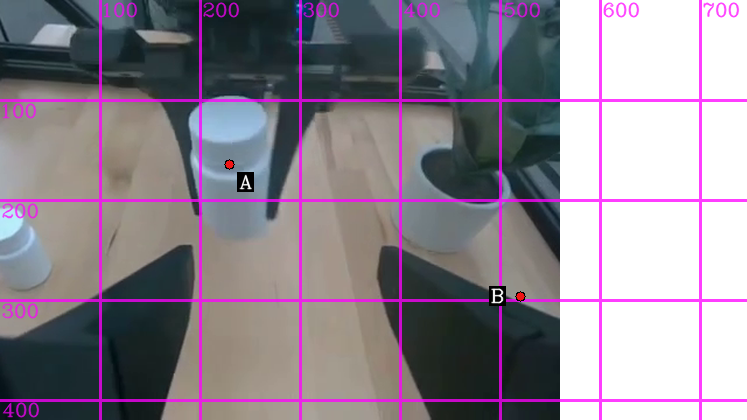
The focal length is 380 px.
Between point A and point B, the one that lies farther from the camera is point B.
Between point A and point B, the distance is 0.362 m.
